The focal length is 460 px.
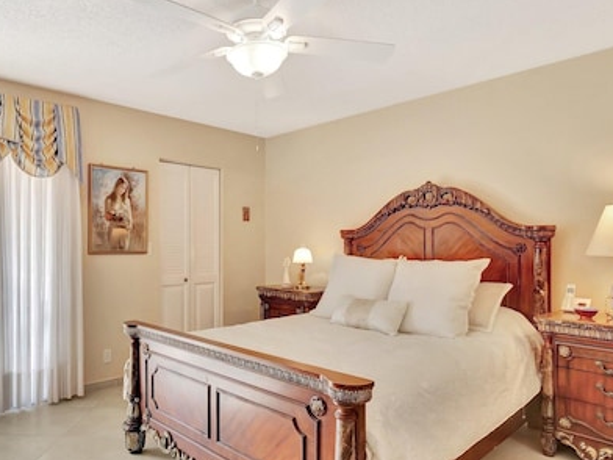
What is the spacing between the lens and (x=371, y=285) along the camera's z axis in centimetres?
345

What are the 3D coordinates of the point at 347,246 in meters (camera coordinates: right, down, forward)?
(0.38, 0.16, 4.46)

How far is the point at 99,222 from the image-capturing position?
3861 millimetres

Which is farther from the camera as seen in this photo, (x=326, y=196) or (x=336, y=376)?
(x=326, y=196)

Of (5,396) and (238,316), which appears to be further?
(238,316)

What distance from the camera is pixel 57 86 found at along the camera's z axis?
3.51 m

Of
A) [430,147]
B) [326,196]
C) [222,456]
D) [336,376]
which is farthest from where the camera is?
[326,196]

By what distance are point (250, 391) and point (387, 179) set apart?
275 centimetres

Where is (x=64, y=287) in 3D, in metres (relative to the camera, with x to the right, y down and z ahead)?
(-1.97, 0.46, 3.52)

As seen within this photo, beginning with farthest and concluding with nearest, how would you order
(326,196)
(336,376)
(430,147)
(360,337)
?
(326,196)
(430,147)
(360,337)
(336,376)

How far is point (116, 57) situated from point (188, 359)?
80.4 inches

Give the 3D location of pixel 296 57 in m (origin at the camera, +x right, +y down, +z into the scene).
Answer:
(-0.08, -1.16, 3.16)

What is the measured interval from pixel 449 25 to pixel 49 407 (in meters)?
3.87

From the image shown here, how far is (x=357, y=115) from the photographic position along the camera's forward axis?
4585 mm

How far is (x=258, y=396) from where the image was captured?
2028 mm

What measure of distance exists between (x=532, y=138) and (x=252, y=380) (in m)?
2.75

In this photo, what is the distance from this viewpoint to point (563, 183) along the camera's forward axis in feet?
11.2

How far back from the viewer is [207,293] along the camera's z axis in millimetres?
4827

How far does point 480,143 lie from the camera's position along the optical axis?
379 centimetres

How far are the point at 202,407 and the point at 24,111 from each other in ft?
8.66

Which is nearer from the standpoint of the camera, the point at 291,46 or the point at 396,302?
the point at 291,46

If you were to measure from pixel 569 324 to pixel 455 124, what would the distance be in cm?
178

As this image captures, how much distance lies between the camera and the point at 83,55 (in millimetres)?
2947
